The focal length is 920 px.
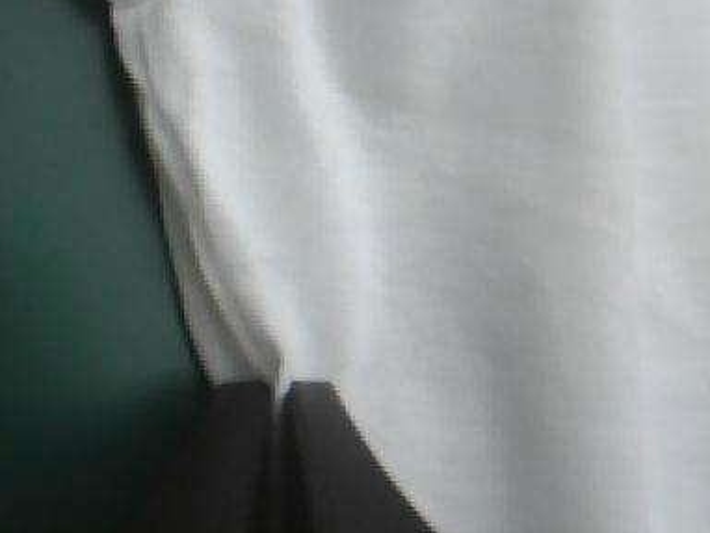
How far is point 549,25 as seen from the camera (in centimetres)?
15.0

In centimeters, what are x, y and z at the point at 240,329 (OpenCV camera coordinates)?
(-1.6, 0.9, 12.5)

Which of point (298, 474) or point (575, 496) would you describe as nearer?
point (298, 474)

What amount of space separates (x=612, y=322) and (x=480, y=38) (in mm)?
49

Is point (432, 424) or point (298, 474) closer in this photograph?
point (298, 474)

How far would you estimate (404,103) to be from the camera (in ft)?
0.459

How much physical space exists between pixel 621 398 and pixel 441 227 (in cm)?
3.9

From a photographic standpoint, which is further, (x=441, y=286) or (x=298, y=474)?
(x=441, y=286)

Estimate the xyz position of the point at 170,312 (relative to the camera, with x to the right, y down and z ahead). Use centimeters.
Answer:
(-2.5, 0.6, 12.3)

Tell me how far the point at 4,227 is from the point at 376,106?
0.057 metres

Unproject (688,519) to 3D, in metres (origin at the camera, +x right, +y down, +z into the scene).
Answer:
(0.053, 0.040, 0.158)

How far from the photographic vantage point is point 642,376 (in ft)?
0.508

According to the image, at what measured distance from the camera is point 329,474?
0.305 ft

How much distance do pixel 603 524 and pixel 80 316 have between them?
8.3 centimetres

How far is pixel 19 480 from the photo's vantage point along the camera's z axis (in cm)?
11.5

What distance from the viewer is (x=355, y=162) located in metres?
0.136

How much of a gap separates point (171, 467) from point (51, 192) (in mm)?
44

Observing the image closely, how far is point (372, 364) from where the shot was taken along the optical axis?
0.135 metres

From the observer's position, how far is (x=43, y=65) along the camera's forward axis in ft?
0.387

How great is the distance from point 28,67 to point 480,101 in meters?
0.068

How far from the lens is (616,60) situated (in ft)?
0.508
